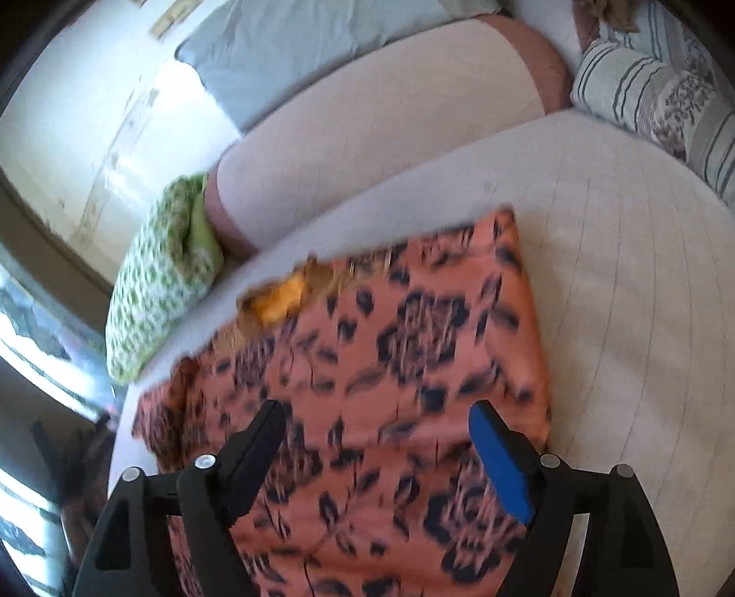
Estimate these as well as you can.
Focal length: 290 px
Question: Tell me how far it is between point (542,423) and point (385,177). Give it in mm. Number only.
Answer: 432

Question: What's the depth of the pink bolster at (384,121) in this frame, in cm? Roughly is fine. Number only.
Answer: 41

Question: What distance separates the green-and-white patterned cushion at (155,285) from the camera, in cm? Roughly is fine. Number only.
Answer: 48

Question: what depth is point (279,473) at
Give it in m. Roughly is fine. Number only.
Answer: 0.22

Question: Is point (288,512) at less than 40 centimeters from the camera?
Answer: yes

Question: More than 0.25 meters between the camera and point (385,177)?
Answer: yes

